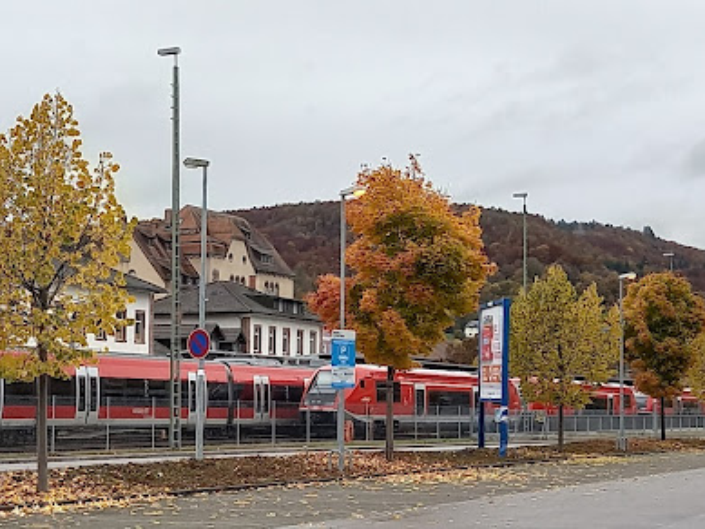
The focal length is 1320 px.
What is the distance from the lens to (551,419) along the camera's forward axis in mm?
65248

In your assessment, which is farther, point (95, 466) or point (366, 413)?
point (366, 413)

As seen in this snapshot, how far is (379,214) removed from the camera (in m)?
33.6

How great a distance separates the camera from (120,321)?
861 inches

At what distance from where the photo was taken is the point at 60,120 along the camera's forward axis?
845 inches

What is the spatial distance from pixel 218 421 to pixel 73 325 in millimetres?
27052

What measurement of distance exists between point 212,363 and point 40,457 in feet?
87.1

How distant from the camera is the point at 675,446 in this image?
51512 mm

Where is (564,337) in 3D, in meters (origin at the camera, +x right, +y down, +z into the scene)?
(6.99, 2.43, 44.32)

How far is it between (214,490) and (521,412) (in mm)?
40841

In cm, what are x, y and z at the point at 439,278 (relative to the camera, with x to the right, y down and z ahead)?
(216, 34, 3320)

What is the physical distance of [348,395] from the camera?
52.2m

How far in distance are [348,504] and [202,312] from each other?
44.0 ft

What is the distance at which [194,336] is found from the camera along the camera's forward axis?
2867 centimetres

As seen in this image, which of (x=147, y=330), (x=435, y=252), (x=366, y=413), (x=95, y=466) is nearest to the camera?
(x=95, y=466)

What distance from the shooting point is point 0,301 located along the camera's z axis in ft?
67.3

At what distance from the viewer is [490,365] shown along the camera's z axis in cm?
3748

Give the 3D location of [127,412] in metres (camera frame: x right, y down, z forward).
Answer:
(-7.36, 4.85, 43.09)

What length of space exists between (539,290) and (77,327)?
2549 cm

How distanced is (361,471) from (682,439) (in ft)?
114

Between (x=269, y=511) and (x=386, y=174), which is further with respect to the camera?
(x=386, y=174)

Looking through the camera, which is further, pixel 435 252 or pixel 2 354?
pixel 435 252

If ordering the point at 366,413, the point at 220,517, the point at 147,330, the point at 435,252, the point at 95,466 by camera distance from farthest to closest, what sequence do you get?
the point at 147,330 > the point at 366,413 > the point at 435,252 > the point at 95,466 > the point at 220,517
